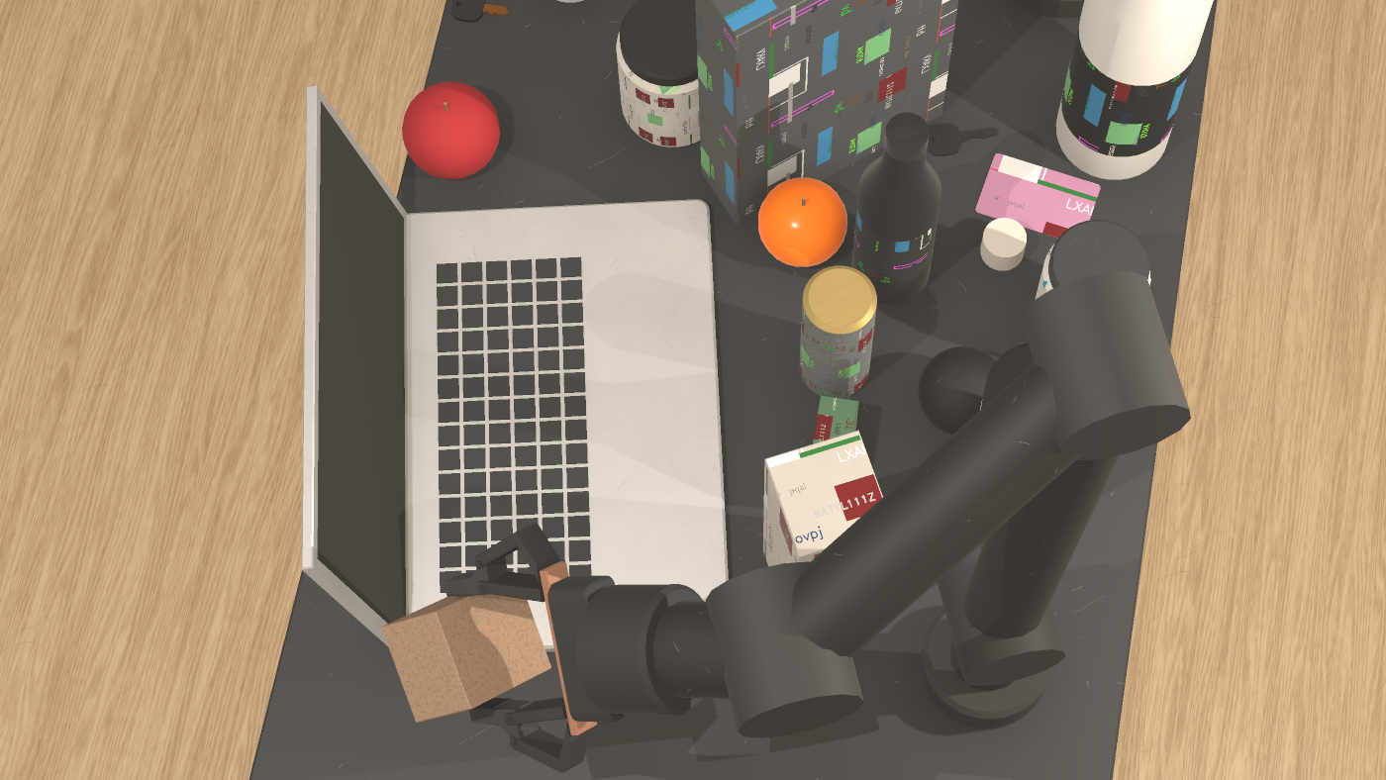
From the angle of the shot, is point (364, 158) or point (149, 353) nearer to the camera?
point (364, 158)

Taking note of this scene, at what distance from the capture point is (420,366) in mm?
2023

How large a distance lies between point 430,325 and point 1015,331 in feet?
1.46

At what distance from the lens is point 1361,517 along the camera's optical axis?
279.7cm

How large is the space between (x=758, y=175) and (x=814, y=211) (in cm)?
5.0

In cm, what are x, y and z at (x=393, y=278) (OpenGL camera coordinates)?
(-22.5, 8.4, -201.1)

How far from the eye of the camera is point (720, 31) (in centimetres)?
182.2

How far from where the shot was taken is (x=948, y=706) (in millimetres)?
1901

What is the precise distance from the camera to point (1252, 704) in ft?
8.94

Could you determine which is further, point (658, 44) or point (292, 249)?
point (292, 249)

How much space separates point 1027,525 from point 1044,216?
0.54m

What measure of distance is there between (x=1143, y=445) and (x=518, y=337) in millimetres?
715

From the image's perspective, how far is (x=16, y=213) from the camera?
9.694 feet

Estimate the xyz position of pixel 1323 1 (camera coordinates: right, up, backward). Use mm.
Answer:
(710, 438, -3021)

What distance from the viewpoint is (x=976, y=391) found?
1.95 m

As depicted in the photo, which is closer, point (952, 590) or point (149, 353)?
point (952, 590)

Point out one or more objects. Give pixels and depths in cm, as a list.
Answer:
- ball (953, 386): 195.3 cm
- card (1036, 196): 207.7 cm

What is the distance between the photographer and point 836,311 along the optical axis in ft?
6.24
